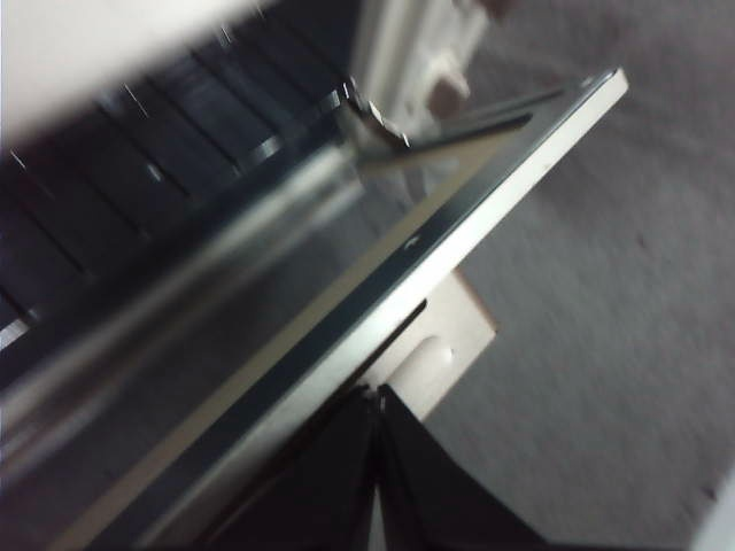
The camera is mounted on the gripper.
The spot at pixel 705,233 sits 14.3 inches from the camera.
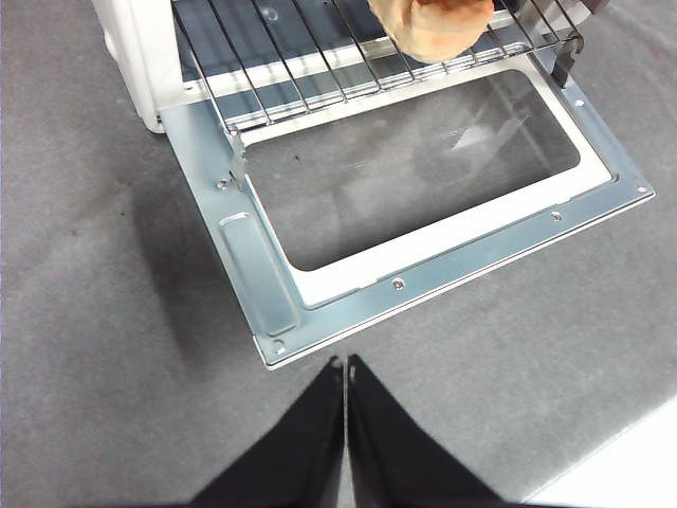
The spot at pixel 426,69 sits 13.1 inches from the camera.
